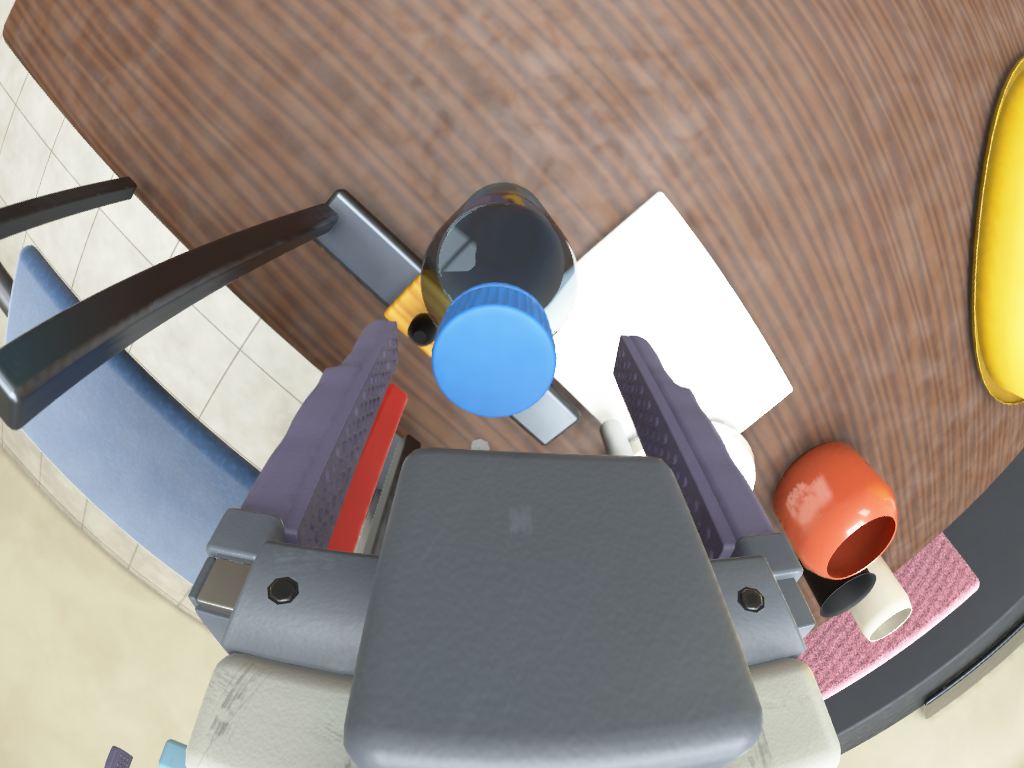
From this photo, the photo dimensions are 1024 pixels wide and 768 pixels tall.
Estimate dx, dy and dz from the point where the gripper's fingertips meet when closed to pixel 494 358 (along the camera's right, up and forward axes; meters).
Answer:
(-0.003, -0.007, -0.046)

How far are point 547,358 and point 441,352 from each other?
0.092 feet

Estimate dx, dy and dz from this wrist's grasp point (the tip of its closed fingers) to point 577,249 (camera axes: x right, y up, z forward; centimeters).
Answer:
(5.6, 9.9, 20.4)

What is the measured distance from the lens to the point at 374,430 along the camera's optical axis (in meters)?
0.21

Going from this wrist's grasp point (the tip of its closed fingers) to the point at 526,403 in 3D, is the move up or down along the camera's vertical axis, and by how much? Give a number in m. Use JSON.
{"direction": "down", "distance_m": 0.019}

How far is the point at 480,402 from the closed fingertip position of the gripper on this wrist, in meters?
0.04

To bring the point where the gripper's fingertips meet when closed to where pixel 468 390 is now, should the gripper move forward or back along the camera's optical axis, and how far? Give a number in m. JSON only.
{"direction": "back", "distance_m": 0.042}

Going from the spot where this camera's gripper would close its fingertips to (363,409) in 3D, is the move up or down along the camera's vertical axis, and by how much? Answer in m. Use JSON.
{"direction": "down", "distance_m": 0.020}

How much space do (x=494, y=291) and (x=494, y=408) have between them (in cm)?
3.3

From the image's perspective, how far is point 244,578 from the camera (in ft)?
0.20

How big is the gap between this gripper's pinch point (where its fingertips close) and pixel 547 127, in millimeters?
247

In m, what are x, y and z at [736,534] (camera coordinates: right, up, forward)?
(0.045, -0.030, 0.082)

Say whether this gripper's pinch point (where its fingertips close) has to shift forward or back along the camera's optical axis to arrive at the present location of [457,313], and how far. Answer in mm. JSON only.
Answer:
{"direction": "back", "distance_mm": 51}

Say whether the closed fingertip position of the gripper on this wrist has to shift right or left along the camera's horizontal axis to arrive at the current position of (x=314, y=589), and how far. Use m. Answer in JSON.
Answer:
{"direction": "left", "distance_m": 0.026}

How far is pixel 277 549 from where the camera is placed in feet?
0.20

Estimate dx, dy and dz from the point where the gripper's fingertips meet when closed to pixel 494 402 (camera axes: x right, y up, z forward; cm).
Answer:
(-0.3, -1.9, -4.0)

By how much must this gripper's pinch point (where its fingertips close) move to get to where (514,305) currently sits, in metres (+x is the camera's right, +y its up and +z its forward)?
(0.002, 0.007, -0.050)

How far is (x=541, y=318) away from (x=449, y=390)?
0.03 m

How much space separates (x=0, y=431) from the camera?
138.9 centimetres

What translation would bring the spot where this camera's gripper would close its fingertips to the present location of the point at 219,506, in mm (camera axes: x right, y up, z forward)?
(-140, -73, 19)
